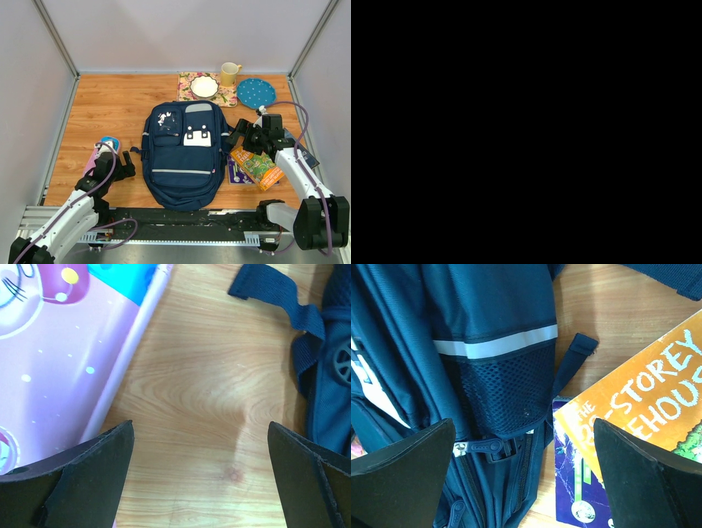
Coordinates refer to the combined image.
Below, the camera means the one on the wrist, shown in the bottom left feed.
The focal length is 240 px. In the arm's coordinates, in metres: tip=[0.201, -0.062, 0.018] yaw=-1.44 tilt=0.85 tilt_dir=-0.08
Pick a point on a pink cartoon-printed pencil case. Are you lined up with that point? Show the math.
Pink cartoon-printed pencil case: at (31, 363)
Where the gripper would land if lowered straight down: (195, 422)
Gap right in the picture ≈ -0.081 m
Gap up in the picture ≈ 0.034 m
Picture right, in the arm's axes = (cos(yaw), sin(yaw)) = (cos(-1.44), sin(-1.44)) = (0.130, -0.991)
Picture up, in the arm's axes = (-sin(yaw), cos(yaw)) = (0.991, 0.130)
Move = gap right × picture right + gap up × picture up = -0.081 × (0.130, -0.991) + 0.034 × (0.991, 0.130) = (0.023, 0.085) m
Goal = tip + move = (0.201, -0.062) + (0.023, 0.085) = (0.224, 0.023) m
Length of the move = √(0.023² + 0.085²) = 0.088 m
Lined up (within 0.02 m)? 0.088 ≥ 0.02, so no
